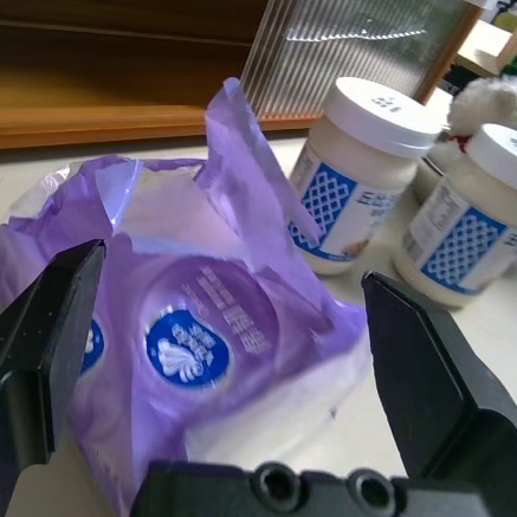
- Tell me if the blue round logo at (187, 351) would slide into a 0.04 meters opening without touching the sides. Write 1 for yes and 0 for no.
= 1
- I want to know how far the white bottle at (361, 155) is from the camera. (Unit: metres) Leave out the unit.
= 0.218
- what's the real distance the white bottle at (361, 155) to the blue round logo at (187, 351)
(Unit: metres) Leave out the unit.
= 0.130
